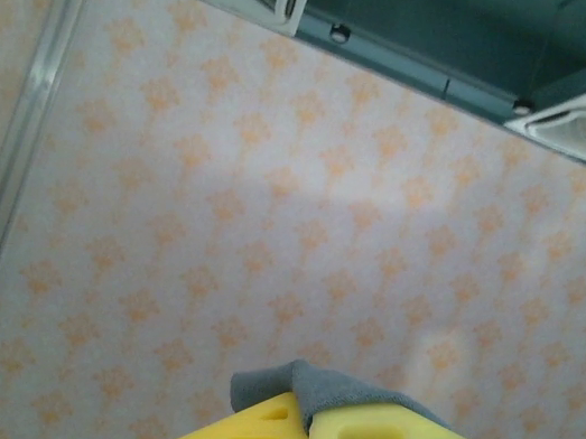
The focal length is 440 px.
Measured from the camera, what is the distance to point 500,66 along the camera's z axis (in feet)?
10.91

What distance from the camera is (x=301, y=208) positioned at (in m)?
0.70

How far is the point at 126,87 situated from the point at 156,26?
3.95 inches

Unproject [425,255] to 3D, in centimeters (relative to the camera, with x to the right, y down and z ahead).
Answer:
(22.2, 6.1, 73.1)

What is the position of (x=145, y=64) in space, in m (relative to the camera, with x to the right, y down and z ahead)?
(-0.215, -0.226, 0.655)

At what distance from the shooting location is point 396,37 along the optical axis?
3.25m

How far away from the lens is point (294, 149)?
69.2 cm

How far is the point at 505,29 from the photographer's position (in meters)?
3.31

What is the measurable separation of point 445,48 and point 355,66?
296.7 cm

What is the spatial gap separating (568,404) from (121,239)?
2.731 ft

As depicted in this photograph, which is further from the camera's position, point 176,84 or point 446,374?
point 446,374

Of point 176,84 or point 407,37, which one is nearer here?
point 176,84

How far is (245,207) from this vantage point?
683 mm

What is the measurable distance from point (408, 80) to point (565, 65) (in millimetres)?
1175

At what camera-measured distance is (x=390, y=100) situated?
0.71 meters

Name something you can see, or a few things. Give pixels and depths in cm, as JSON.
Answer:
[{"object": "bare metal post", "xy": [18, 160], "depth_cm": 60.9}, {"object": "cream backdrop", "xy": [287, 250], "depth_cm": 69.5}]

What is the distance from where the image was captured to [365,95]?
0.71m

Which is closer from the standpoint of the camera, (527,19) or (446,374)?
(446,374)
